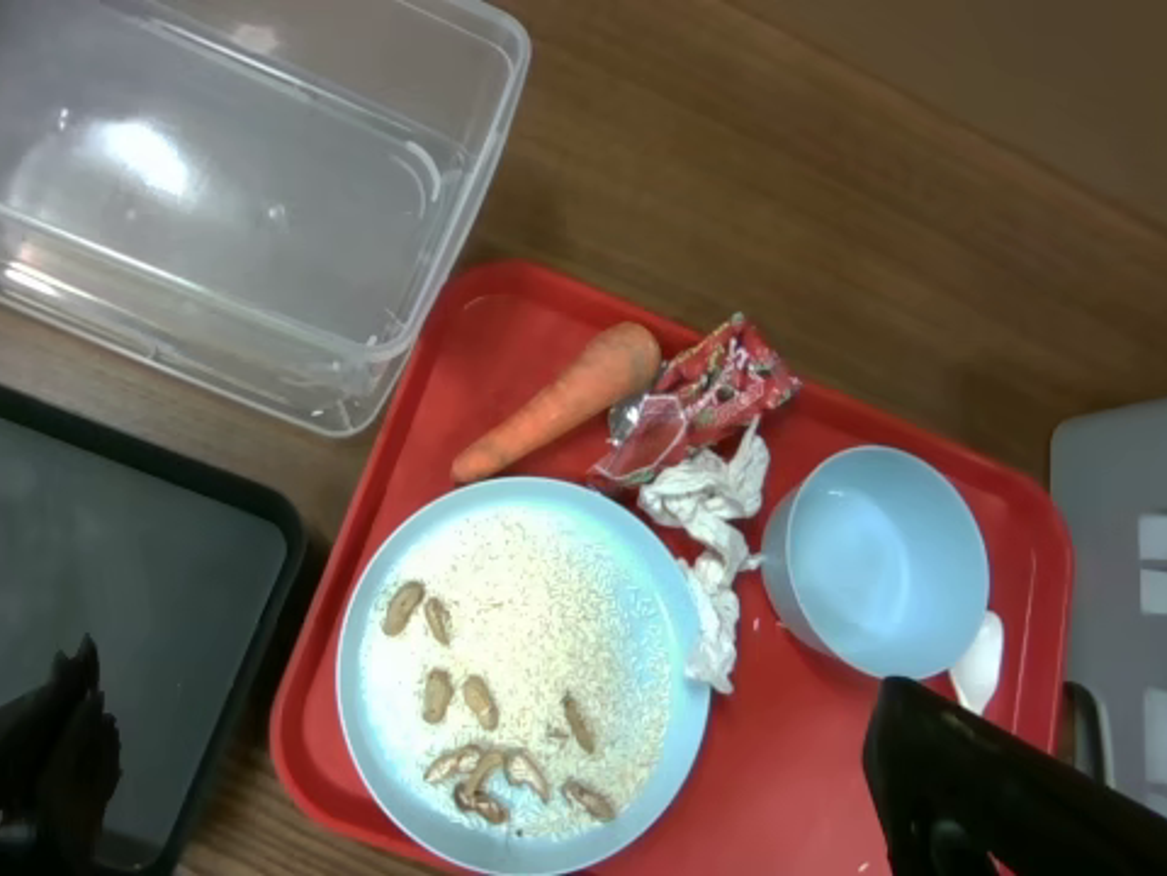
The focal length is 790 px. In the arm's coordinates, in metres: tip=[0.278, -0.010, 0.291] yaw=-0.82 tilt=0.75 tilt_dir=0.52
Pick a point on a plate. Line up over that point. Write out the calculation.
Plate: pixel (470, 840)
Where the gripper would land: (360, 672)
Offset right in the picture ≈ 0.054 m
Offset up in the picture ≈ -0.075 m
Picture right, in the arm's axes = (cos(yaw), sin(yaw)) = (cos(-0.82), sin(-0.82)) = (0.682, -0.731)
Picture up, in the arm's axes = (-sin(yaw), cos(yaw)) = (0.731, 0.682)
Move = offset right × picture right + offset up × picture up = 0.054 × (0.682, -0.731) + (-0.075) × (0.731, 0.682) = (-0.018, -0.091) m
Target = tip + move = (0.278, -0.010) + (-0.018, -0.091) = (0.260, -0.101) m
Length of the move = √((-0.018)² + (-0.091)²) = 0.093 m
Lined up before the move (within 0.02 m)? 0.093 ≥ 0.02, so no
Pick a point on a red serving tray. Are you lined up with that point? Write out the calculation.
Red serving tray: pixel (771, 806)
Where the gripper would land: (360, 672)
Offset right in the picture ≈ 0.214 m
Offset up in the picture ≈ -0.067 m
Picture right, in the arm's axes = (cos(yaw), sin(yaw)) = (cos(-0.82), sin(-0.82)) = (0.682, -0.731)
Picture up, in the arm's axes = (-sin(yaw), cos(yaw)) = (0.731, 0.682)
Move = offset right × picture right + offset up × picture up = 0.214 × (0.682, -0.731) + (-0.067) × (0.731, 0.682) = (0.097, -0.202) m
Target = tip + move = (0.278, -0.010) + (0.097, -0.202) = (0.375, -0.212) m
Length of the move = √(0.097² + (-0.202)²) = 0.224 m
Lined up (within 0.02 m)? 0.224 ≥ 0.02, so no
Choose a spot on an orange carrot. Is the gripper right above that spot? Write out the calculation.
Orange carrot: pixel (611, 373)
Where the gripper would land: (360, 672)
Offset right in the picture ≈ 0.121 m
Offset up in the picture ≈ 0.151 m
Picture right, in the arm's axes = (cos(yaw), sin(yaw)) = (cos(-0.82), sin(-0.82)) = (0.682, -0.731)
Picture up, in the arm's axes = (-sin(yaw), cos(yaw)) = (0.731, 0.682)
Move = offset right × picture right + offset up × picture up = 0.121 × (0.682, -0.731) + 0.151 × (0.731, 0.682) = (0.193, 0.015) m
Target = tip + move = (0.278, -0.010) + (0.193, 0.015) = (0.471, 0.005) m
Length of the move = √(0.193² + 0.015²) = 0.194 m
Lined up (within 0.02 m)? 0.194 ≥ 0.02, so no
